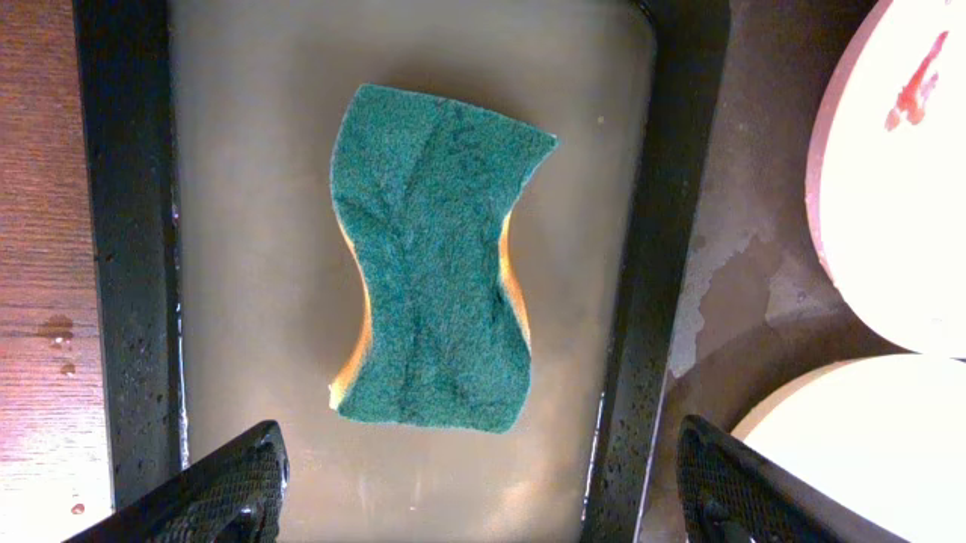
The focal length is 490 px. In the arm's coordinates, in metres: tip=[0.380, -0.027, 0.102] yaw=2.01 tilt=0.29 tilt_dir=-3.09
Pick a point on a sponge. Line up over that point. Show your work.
Sponge: at (438, 160)
Where the gripper would land: (457, 327)
Offset right in the image ≈ -0.006 m
Offset up in the image ≈ 0.056 m
Image right, in the arm's axes = (cos(yaw), sin(yaw)) = (cos(2.01), sin(2.01)) = (-0.425, 0.905)
Image up, in the arm's axes = (-sin(yaw), cos(yaw)) = (-0.905, -0.425)
Move = offset right · image right + offset up · image up = -0.006 · (-0.425, 0.905) + 0.056 · (-0.905, -0.425) = (-0.048, -0.029) m
New position = tip + move = (0.380, -0.027) + (-0.048, -0.029) = (0.332, -0.056) m
Distance to move = √((-0.048)² + (-0.029)²) = 0.056 m
Already lined up (within 0.02 m)? 0.056 ≥ 0.02, so no
